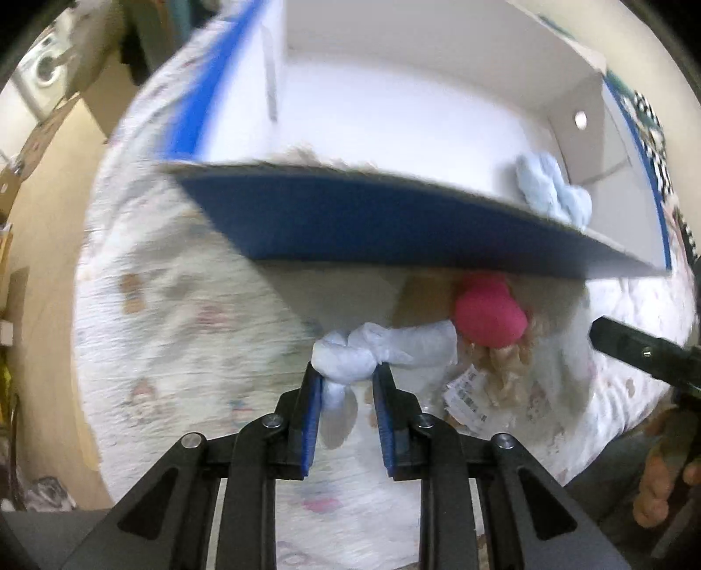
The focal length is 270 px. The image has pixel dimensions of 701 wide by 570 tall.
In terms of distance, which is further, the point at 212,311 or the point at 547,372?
the point at 547,372

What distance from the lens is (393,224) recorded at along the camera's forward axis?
0.276 ft

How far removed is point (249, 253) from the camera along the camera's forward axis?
0.460 feet

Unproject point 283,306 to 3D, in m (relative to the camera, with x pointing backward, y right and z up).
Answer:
(-0.152, -0.037, -0.005)

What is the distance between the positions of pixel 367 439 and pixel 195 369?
4.24 inches

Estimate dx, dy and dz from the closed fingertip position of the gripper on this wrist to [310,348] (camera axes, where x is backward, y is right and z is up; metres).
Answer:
(-0.019, -0.020, 0.007)

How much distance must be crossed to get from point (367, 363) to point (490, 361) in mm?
96

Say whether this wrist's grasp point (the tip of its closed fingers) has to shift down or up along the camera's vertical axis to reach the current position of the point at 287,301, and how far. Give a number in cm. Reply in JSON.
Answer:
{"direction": "up", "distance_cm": 3.3}

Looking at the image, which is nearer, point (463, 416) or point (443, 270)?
point (463, 416)

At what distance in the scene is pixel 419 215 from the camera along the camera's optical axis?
0.073 metres

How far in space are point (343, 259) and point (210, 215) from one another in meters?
0.092

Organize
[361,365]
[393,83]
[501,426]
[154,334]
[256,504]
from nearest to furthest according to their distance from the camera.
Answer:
[256,504] → [361,365] → [154,334] → [501,426] → [393,83]

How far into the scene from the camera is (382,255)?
0.137 m

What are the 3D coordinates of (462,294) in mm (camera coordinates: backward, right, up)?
(-152, 69, 2)

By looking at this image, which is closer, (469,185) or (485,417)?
(485,417)

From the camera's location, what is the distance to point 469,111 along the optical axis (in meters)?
0.196

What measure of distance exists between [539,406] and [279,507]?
7.96 inches

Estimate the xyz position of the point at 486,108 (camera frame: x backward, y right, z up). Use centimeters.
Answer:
(-20.0, 14.3, 19.6)

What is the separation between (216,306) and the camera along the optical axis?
146 mm

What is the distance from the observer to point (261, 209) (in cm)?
7.2

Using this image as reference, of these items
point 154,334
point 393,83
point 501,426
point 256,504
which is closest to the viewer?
point 256,504

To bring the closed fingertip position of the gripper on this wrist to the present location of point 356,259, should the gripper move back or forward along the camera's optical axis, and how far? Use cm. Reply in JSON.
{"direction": "forward", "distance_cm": 2.2}

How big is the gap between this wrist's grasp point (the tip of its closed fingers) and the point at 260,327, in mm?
55

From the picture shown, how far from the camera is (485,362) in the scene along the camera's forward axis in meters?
0.156

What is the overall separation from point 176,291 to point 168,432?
0.288ft

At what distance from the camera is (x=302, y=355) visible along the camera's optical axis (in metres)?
0.148

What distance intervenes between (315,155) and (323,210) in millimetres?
123
